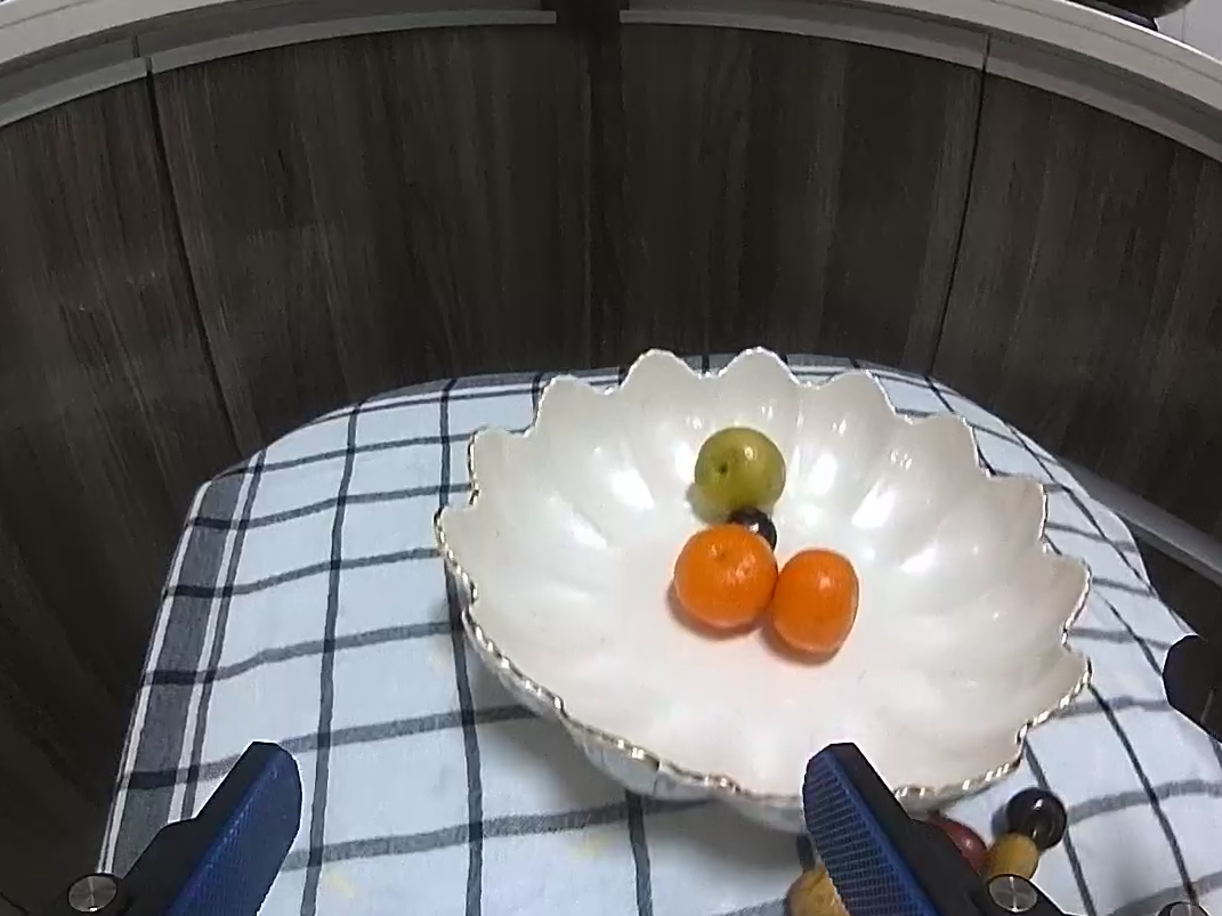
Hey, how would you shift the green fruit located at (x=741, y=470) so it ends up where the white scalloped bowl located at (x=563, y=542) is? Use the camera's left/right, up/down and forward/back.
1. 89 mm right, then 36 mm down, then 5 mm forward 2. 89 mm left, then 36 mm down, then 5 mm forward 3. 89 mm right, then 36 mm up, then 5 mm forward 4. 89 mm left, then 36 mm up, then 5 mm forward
2
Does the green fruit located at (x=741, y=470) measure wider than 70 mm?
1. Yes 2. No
2
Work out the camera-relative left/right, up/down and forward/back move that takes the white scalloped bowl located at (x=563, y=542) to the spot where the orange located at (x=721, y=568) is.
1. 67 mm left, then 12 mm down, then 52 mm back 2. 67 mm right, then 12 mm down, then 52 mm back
2
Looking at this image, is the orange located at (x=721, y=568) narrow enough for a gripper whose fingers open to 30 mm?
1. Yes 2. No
2
